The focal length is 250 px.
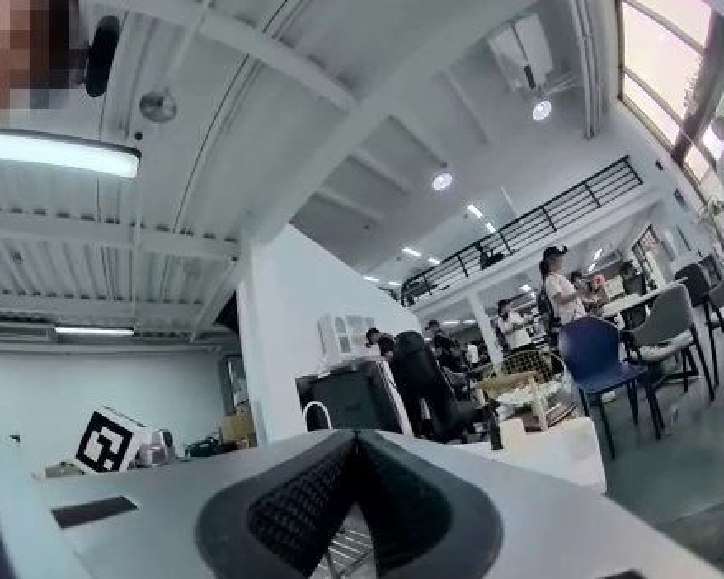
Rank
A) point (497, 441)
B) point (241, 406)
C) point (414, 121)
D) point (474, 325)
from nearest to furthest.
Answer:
1. point (497, 441)
2. point (241, 406)
3. point (414, 121)
4. point (474, 325)

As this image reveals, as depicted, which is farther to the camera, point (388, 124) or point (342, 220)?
point (342, 220)

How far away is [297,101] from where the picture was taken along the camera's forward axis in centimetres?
145.1

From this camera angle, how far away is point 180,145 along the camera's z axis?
1.419 meters

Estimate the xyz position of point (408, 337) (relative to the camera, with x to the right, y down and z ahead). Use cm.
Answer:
(33.8, 34.7, 177.8)

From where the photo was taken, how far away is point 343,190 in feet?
22.964

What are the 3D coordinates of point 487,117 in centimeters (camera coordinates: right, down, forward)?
(310.8, -431.3, 524.7)

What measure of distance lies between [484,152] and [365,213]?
396.8 cm

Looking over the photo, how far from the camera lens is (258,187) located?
6.730 feet

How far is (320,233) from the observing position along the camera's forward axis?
26.072 feet

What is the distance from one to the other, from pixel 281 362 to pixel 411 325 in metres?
3.925

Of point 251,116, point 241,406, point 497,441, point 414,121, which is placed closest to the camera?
point 497,441

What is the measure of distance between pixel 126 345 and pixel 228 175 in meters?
3.767

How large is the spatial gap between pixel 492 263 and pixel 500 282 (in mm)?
609

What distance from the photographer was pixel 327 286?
4.070 meters

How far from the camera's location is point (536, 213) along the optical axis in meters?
5.683

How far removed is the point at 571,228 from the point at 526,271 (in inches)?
59.45

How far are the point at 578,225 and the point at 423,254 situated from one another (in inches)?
191.91

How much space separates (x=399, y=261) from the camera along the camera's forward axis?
8.728 m

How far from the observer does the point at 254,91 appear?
1297 millimetres

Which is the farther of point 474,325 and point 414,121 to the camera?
point 474,325

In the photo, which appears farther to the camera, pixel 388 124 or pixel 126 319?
pixel 388 124

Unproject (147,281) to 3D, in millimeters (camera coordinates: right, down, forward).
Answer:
(-2741, -147, 2613)
